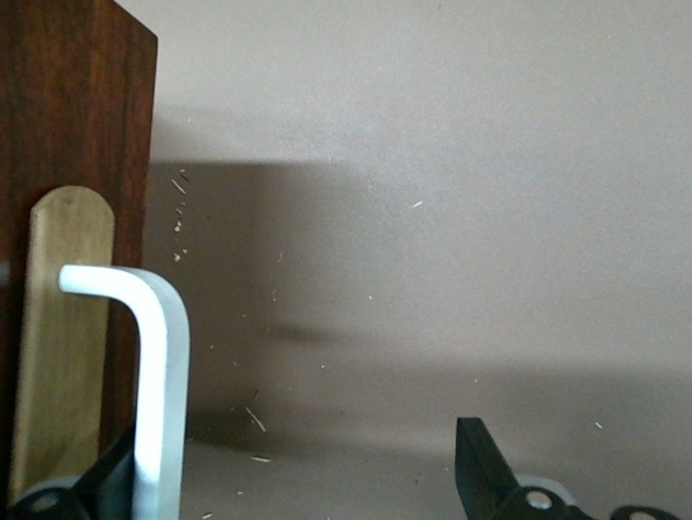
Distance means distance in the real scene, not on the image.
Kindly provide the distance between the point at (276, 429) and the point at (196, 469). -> The direct distance between the point at (276, 429) and the point at (196, 469) works out to 0.057 m.
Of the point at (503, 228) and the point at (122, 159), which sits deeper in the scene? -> Of the pair the point at (503, 228) and the point at (122, 159), the one farther out is the point at (503, 228).
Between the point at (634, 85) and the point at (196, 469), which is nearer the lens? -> Of the point at (196, 469) and the point at (634, 85), the camera is closer to the point at (634, 85).
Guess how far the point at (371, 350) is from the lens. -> Measured from the camera, the point at (371, 350) is 0.271 m away.
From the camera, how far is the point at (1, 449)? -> The point at (1, 449) has a depth from the camera of 0.127 m.
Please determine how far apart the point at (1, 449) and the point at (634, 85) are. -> The Euclidean distance from the point at (1, 449) to the point at (634, 85) measures 0.293 m.
